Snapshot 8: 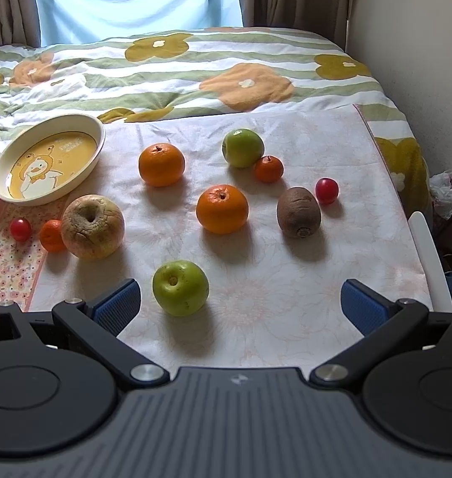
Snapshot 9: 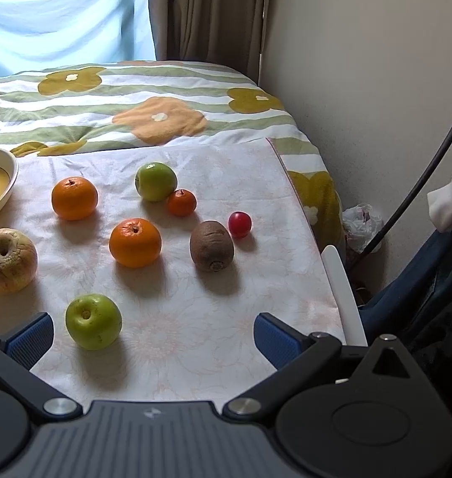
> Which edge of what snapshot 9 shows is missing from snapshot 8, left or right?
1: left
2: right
2
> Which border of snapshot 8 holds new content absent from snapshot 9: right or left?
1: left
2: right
1
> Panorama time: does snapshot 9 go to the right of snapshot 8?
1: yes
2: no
1
